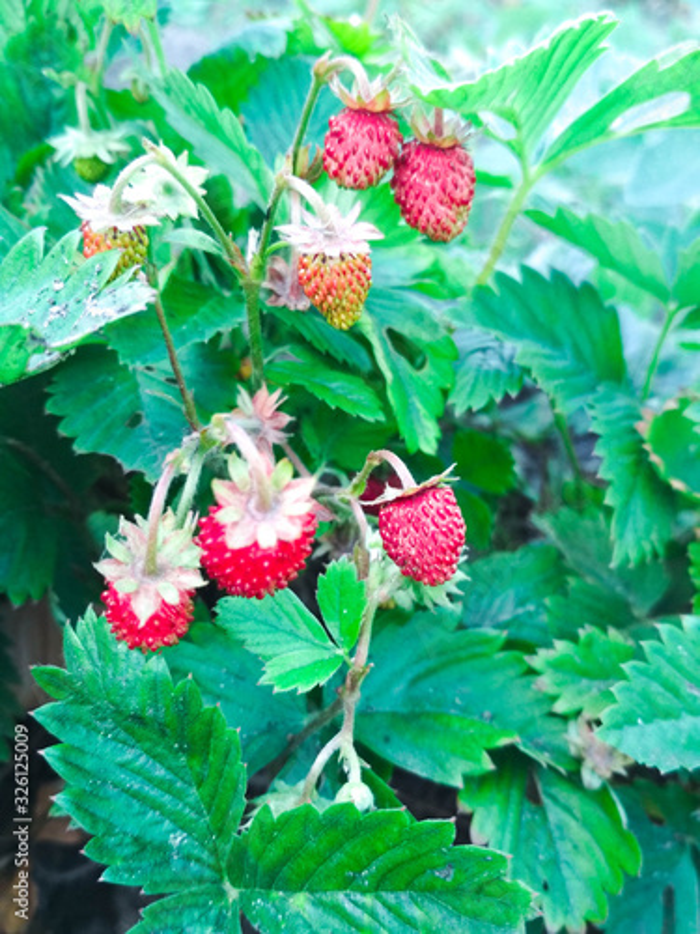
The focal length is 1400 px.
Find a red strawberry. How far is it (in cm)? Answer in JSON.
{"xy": [258, 529], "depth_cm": 18.6}
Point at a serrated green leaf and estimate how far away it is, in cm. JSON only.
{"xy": [144, 766], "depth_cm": 19.9}
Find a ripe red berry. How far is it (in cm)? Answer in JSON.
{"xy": [252, 559], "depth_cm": 18.6}
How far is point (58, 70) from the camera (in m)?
0.270
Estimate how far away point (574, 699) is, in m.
0.236
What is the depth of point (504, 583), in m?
0.264
